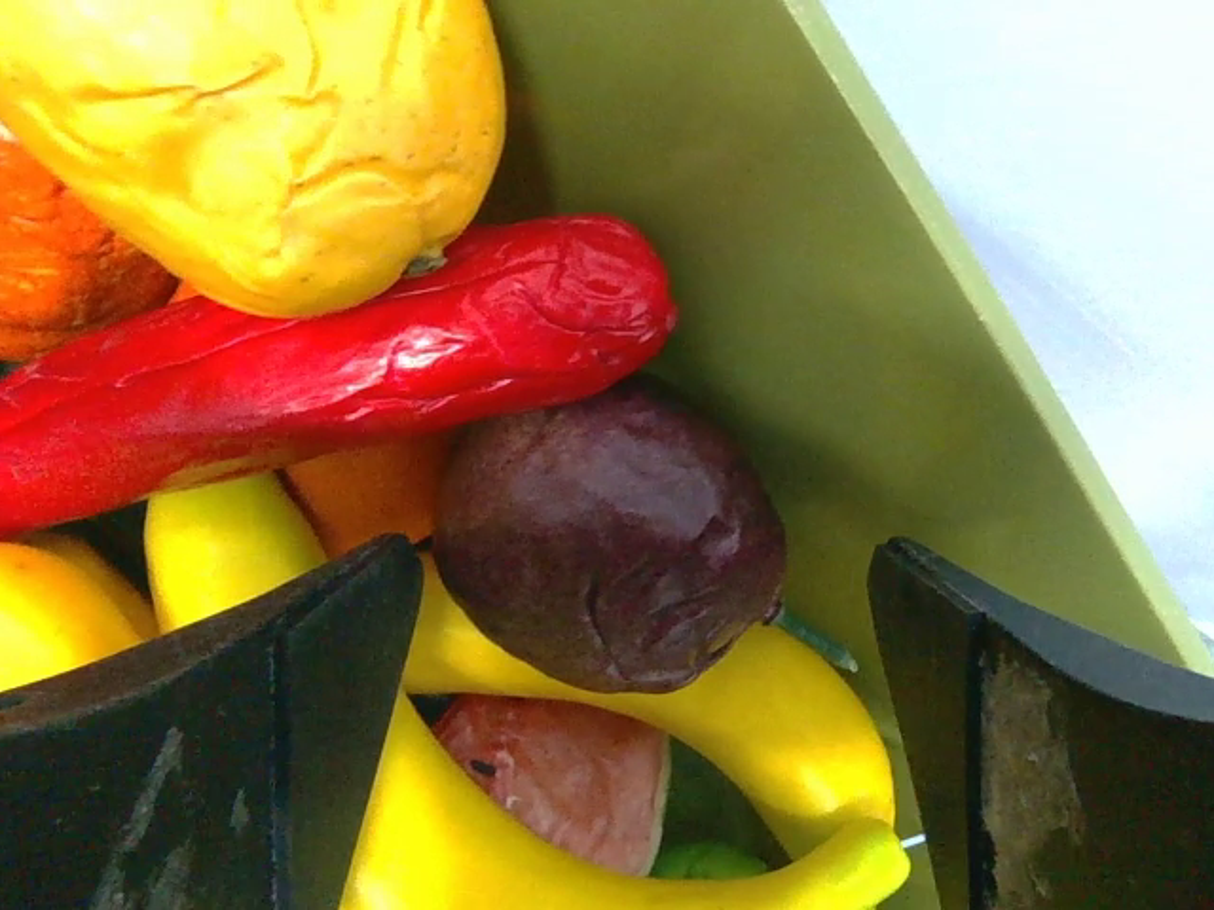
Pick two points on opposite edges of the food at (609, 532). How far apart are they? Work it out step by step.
Real size ≈ 5.3 cm
Endpoints: (487, 635), (724, 435)
Apparent size = √((724 − 487)² + (635 − 435)²) = 310 px
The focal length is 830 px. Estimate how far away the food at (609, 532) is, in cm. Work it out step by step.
Distance = focal length × real size ÷ apparent size = 830 × 5.3 ÷ 310 = 14.2 cm
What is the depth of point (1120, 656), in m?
0.09
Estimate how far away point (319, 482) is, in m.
0.14
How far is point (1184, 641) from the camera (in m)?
0.14
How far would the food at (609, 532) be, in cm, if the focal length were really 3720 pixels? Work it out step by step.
Distance = focal length × real size ÷ apparent size = 3720 × 5.3 ÷ 310 = 63.6 cm
